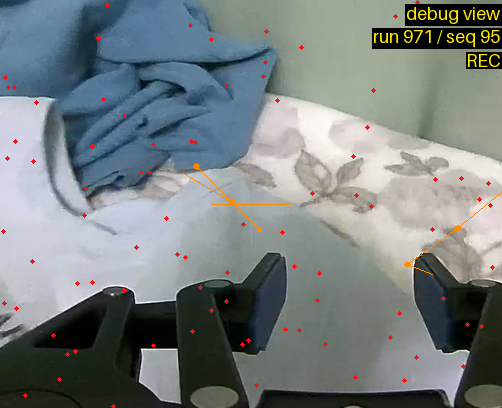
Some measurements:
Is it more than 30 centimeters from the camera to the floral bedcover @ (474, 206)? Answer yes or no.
No.
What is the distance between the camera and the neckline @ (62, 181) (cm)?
I'd say 28.0 centimeters.
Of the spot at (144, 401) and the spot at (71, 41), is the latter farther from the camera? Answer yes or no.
Yes.
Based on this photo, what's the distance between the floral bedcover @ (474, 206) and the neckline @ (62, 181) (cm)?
Somewhere around 24.8 centimeters.
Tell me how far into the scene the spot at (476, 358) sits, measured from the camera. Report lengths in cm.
Around 6.3 centimeters.
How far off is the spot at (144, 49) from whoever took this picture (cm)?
The spot at (144, 49) sits about 33.2 centimeters away.
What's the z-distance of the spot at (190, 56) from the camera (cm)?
The spot at (190, 56) sits about 31.5 centimeters away.
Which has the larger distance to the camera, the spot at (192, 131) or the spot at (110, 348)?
The spot at (192, 131) is more distant.
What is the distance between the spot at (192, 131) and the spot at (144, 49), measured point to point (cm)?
~8.6 centimeters
